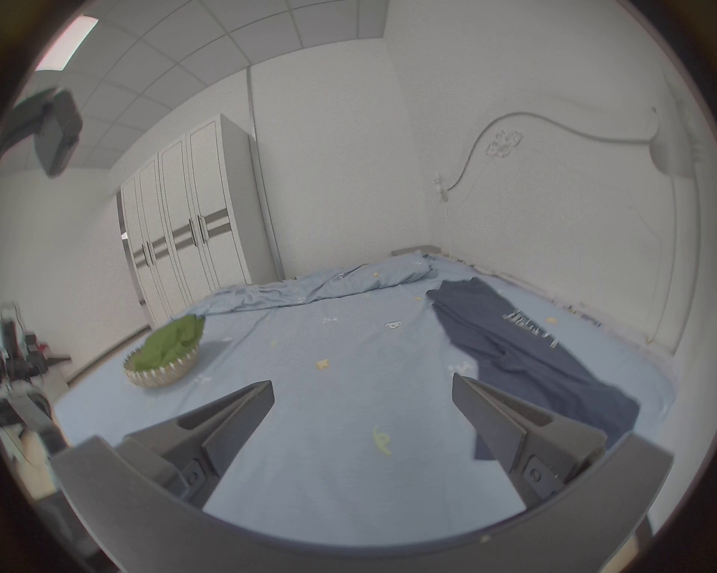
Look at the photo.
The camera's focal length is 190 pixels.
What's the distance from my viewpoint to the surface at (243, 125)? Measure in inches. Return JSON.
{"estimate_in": 57}
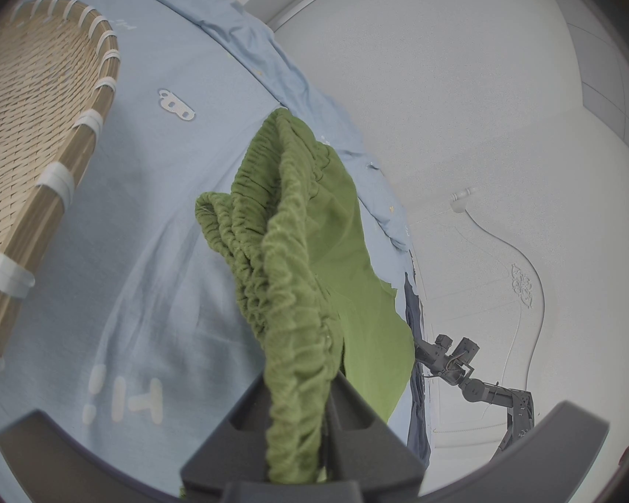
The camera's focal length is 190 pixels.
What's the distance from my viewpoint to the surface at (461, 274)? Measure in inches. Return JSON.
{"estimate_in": 35}
